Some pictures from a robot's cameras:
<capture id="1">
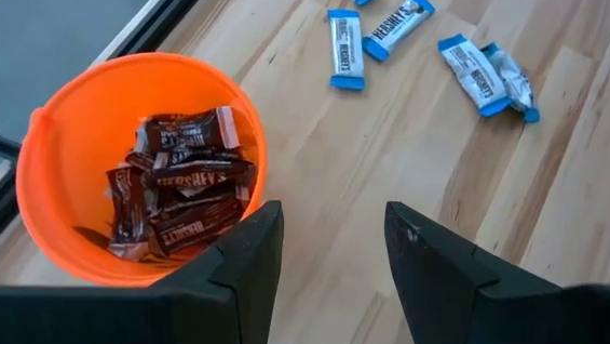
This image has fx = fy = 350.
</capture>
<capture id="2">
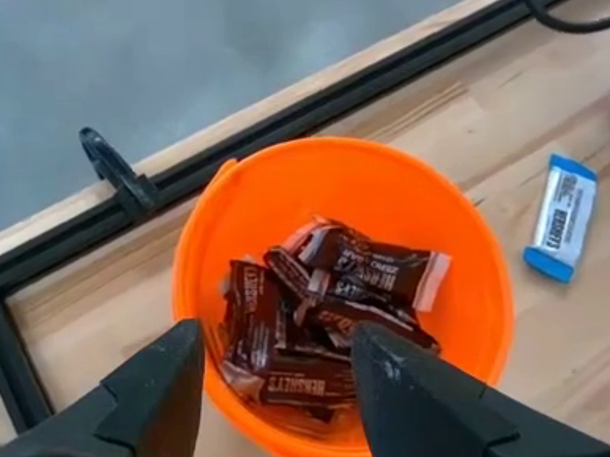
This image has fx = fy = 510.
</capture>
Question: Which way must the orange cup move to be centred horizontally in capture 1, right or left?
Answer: Right

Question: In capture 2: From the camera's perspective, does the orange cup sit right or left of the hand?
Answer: Right

